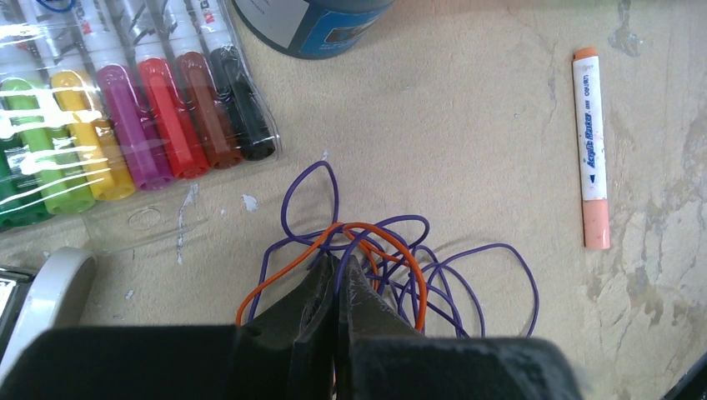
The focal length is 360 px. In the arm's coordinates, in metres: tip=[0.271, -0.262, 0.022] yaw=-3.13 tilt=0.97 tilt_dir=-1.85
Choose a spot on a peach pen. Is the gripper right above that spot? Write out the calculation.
Peach pen: pixel (592, 150)
Going straight down, the gripper lands at: (332, 261)
Offset right in the image ≈ 0.161 m
Offset up in the image ≈ 0.062 m
Image right, in the arm's axes = (cos(yaw), sin(yaw)) = (cos(-3.13), sin(-3.13)) = (-1.000, -0.012)
Image up, in the arm's axes = (-sin(yaw), cos(yaw)) = (0.012, -1.000)
Move = offset right × image right + offset up × image up = 0.161 × (-1.000, -0.012) + 0.062 × (0.012, -1.000) = (-0.160, -0.064) m
New position = tip + move = (0.271, -0.262) + (-0.160, -0.064) = (0.111, -0.326) m
Length of the move = √((-0.160)² + (-0.064)²) = 0.172 m
Lined up (within 0.02 m)? 0.172 ≥ 0.02, so no
